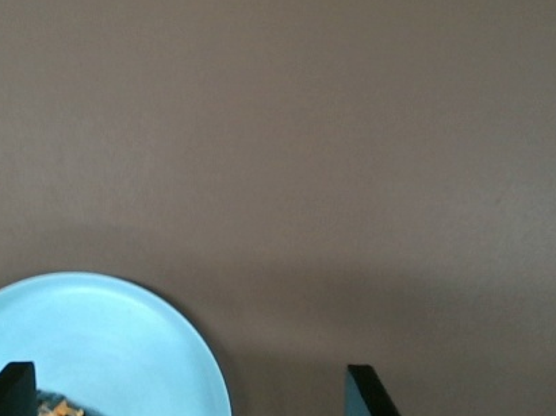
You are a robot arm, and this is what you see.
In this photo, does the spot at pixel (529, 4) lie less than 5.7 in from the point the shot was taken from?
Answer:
no
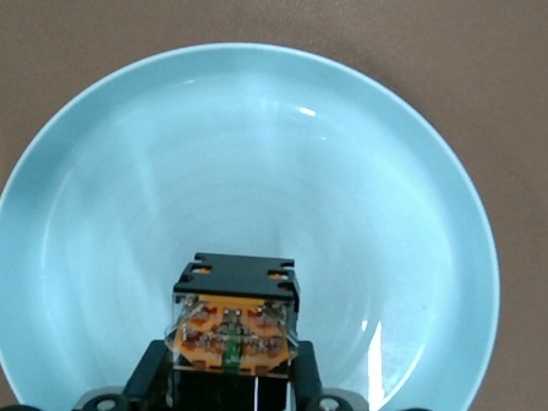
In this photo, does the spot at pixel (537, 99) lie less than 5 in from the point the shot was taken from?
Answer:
no
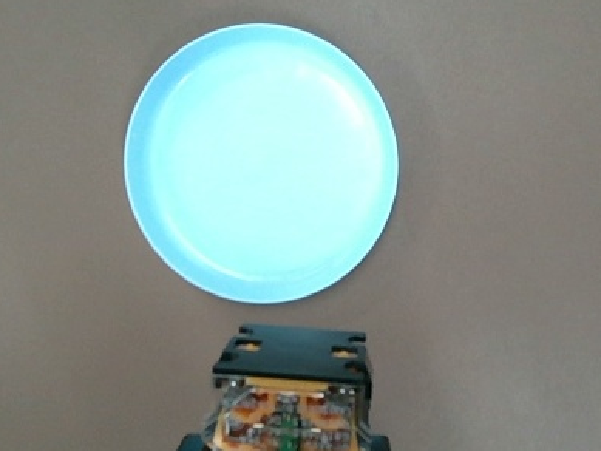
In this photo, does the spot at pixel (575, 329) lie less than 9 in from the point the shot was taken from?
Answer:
no
